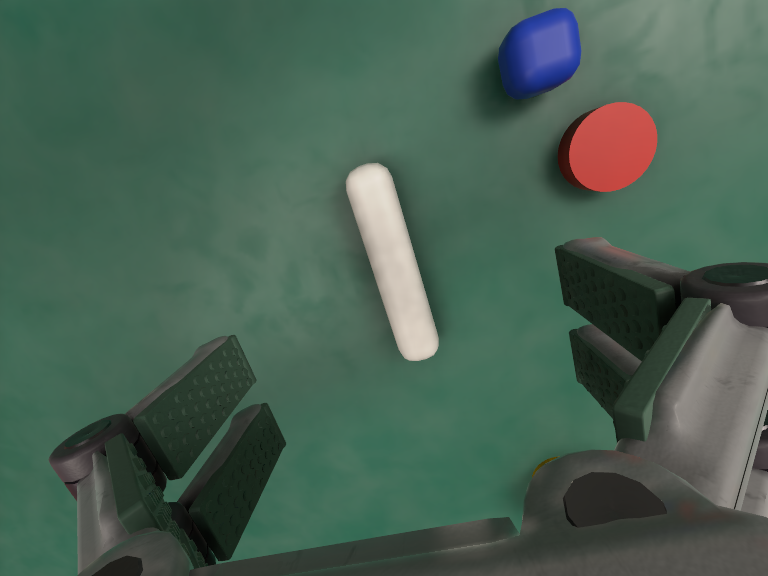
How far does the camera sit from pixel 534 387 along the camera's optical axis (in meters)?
0.26

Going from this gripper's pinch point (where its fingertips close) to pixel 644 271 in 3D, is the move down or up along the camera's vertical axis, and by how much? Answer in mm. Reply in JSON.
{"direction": "up", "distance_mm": 28}

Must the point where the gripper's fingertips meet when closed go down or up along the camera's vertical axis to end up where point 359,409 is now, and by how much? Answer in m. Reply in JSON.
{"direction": "down", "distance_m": 0.071}

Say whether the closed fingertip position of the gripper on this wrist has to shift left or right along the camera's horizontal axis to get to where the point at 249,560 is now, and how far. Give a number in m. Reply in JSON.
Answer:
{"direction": "left", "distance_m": 0.024}

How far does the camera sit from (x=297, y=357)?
265 millimetres

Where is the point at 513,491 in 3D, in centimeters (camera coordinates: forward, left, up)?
(29.1, -10.7, -16.9)

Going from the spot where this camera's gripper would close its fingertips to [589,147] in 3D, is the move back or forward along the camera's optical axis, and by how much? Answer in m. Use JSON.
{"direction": "forward", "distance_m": 0.068}

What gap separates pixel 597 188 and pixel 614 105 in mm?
43

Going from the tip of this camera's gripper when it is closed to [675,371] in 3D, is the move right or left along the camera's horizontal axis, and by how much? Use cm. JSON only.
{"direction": "right", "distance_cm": 3.2}

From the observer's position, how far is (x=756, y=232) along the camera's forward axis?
0.22m

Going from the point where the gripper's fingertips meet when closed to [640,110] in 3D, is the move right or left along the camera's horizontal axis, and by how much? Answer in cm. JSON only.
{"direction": "right", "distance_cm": 12.9}

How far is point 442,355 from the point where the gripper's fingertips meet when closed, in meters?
0.14

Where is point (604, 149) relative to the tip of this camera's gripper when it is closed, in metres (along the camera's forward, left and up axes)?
(0.068, -0.114, 0.101)

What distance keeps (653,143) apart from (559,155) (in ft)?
0.15

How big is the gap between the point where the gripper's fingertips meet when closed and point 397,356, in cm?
13.6

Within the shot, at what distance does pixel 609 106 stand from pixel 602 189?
0.04 m

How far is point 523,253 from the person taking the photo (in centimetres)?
23.1

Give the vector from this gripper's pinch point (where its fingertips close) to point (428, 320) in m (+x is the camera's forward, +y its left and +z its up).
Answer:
(0.097, -0.021, 0.004)

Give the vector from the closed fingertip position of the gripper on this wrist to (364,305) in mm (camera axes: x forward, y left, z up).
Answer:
(122, 21, 12)

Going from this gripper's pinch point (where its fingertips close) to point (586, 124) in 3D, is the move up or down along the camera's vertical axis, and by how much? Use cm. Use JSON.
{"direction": "up", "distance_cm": 11.3}
